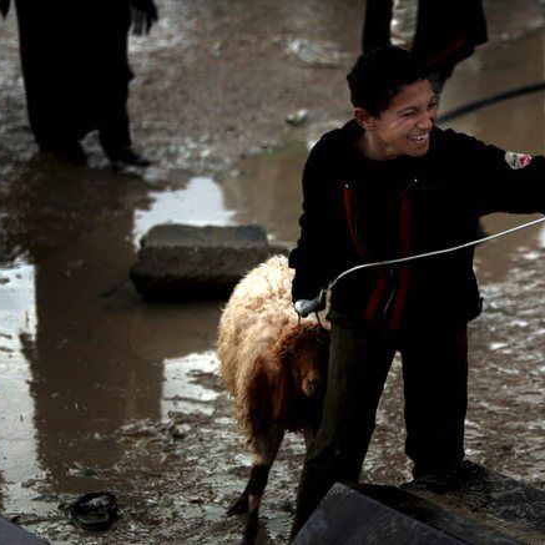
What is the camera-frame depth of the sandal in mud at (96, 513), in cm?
882.0
